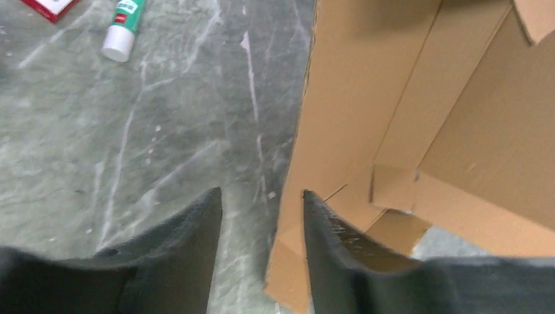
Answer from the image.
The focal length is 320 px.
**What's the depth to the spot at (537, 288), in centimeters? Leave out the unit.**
3.2

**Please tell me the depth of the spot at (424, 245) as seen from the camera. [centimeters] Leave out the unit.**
44.0

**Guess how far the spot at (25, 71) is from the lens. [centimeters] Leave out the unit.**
22.3

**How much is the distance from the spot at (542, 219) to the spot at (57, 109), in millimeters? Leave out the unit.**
498

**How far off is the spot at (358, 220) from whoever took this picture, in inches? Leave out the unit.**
15.3

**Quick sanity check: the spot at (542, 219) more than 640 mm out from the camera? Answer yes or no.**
No

